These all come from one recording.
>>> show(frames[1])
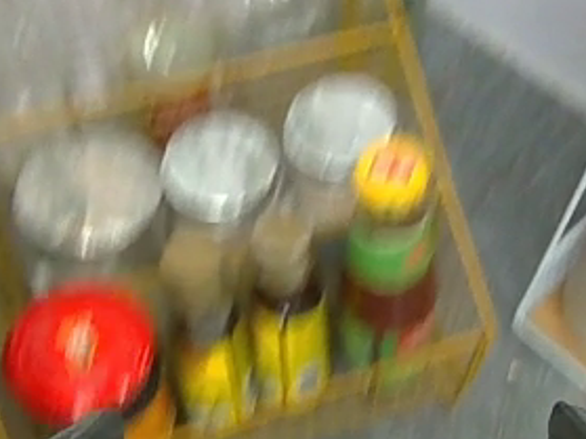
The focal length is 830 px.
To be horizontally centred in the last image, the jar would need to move right.
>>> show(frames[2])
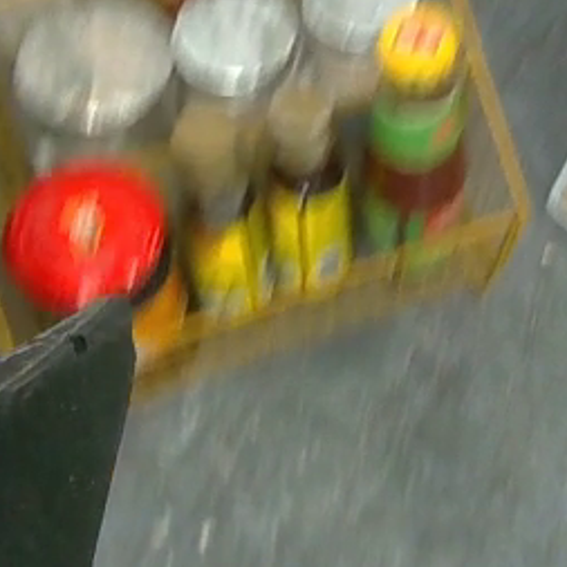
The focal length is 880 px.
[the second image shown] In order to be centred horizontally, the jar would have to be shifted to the right.
